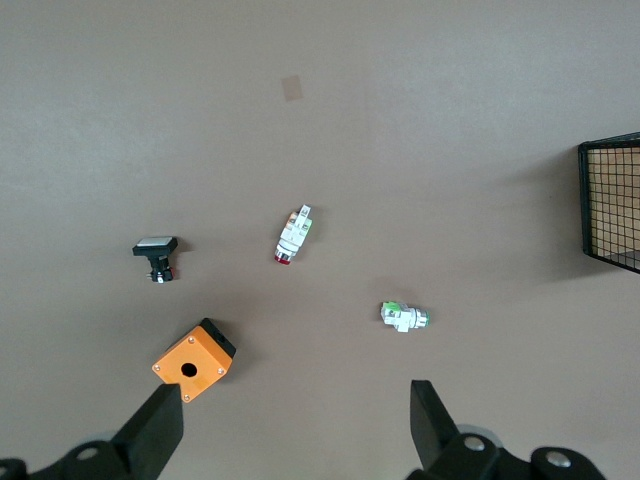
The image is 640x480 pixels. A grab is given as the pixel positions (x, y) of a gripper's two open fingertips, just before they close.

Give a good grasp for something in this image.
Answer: [[393, 290], [403, 333]]

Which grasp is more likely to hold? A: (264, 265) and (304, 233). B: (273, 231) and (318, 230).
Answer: B

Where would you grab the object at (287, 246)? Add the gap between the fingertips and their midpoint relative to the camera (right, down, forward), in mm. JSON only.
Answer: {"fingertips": [[277, 224], [310, 241]], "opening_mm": 50, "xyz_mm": [-40, -16, 535]}

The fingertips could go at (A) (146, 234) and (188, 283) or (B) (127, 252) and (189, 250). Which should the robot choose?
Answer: B

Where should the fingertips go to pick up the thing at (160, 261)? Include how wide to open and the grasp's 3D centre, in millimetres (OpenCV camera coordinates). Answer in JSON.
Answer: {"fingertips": [[140, 232], [178, 284]], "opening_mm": 88, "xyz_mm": [-229, 20, 542]}

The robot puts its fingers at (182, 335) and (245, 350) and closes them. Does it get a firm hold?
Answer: No

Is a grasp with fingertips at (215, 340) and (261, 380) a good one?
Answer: No

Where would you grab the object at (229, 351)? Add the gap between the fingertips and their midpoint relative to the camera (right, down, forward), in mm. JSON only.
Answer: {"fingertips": [[186, 326], [232, 366]], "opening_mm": 87, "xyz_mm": [-158, 143, 540]}

